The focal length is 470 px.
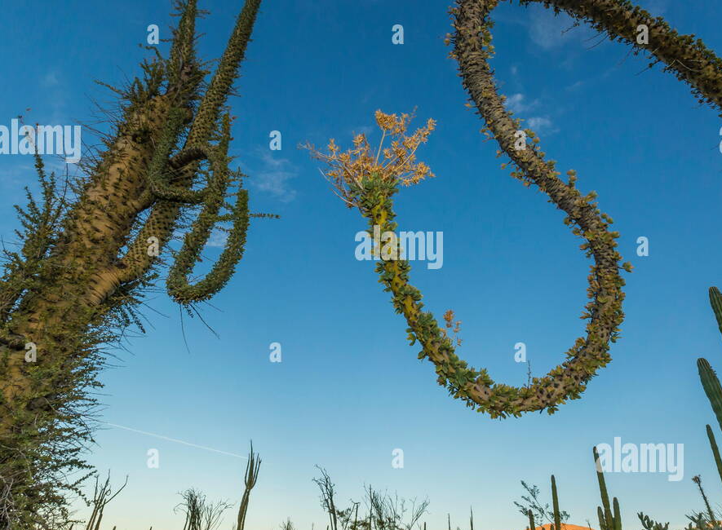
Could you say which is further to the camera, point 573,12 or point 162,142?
point 162,142

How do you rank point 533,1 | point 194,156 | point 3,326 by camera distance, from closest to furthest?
point 533,1, point 3,326, point 194,156

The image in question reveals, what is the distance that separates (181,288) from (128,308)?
1.12m

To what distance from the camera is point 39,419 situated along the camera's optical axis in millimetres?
5894

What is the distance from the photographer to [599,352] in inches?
122

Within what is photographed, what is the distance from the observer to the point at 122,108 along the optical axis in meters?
8.93

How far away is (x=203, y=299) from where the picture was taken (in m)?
7.23

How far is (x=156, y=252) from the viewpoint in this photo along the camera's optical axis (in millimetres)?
7816

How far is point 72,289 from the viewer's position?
6725 mm

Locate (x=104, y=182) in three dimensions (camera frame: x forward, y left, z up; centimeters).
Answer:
(798, 406, 131)

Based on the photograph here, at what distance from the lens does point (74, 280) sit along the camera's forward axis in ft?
22.3

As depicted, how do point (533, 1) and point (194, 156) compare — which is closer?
point (533, 1)

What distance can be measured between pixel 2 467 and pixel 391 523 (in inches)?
271

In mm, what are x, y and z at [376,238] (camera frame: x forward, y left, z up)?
(3212, -119, 176)

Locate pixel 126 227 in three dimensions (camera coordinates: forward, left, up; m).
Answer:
(7.82, 3.67, 0.57)

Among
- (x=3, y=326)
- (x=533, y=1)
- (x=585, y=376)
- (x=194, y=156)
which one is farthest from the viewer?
(x=194, y=156)

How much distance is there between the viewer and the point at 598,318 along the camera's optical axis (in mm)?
3176

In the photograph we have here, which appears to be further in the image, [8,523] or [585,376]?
[8,523]

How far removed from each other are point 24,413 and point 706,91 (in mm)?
8769

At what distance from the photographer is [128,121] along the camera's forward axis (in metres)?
8.68

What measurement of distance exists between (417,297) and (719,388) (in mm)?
6641

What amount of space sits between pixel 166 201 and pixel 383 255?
605 centimetres

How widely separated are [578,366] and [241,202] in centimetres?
602
